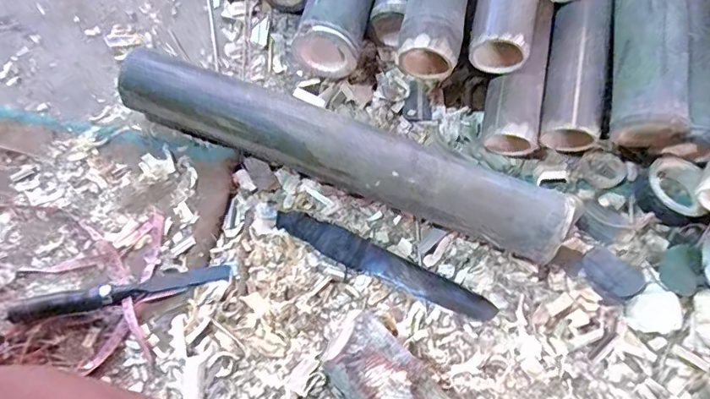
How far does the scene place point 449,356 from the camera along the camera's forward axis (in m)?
0.53

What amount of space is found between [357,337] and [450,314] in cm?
12.4

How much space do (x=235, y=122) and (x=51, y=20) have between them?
0.33 m

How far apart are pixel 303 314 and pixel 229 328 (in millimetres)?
82

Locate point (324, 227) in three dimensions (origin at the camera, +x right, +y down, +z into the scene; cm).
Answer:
(-3.5, 3.2, 56.3)

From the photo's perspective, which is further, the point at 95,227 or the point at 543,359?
the point at 95,227

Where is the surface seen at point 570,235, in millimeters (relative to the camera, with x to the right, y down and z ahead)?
(246, 41, 565)

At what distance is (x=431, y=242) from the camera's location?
1.865 ft

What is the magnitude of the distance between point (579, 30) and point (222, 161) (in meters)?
0.45

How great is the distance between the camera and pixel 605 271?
1.798 feet

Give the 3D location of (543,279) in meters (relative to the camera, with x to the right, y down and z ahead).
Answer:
(0.212, 0.089, 0.553)

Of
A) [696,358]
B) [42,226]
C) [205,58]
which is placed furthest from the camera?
[205,58]

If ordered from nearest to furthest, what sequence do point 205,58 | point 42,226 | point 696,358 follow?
1. point 696,358
2. point 42,226
3. point 205,58

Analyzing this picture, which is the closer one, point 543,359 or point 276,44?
point 543,359

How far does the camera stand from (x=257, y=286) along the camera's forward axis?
559mm

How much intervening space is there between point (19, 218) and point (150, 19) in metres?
0.30

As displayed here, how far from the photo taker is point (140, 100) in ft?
1.84

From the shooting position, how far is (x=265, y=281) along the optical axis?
0.56 meters

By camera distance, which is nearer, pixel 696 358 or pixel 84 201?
pixel 696 358

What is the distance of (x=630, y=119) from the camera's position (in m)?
0.52

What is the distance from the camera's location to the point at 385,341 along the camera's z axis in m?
0.48

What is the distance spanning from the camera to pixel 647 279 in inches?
21.29

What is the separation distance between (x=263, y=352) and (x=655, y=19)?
54.5 cm
